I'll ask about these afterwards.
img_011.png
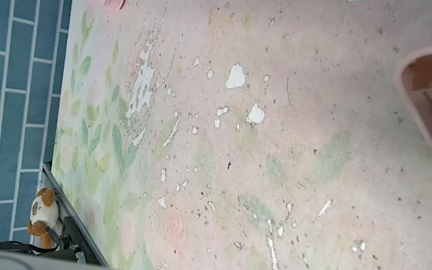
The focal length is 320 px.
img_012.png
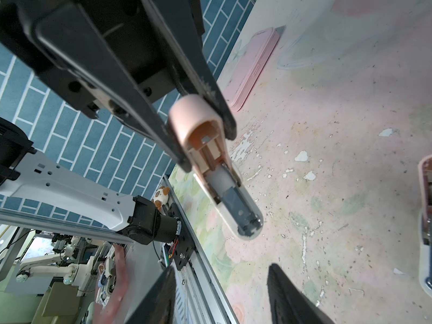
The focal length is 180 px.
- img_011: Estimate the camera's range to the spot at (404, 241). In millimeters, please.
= 154
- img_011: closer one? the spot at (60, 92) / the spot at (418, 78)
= spot at (418, 78)
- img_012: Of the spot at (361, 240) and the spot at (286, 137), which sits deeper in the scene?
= spot at (286, 137)
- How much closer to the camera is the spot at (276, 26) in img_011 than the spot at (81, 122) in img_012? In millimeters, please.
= 380
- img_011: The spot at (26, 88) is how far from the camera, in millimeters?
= 631
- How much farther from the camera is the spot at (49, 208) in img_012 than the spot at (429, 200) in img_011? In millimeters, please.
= 465
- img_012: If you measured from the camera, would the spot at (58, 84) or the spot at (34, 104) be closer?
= spot at (58, 84)
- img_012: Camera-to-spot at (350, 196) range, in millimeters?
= 212
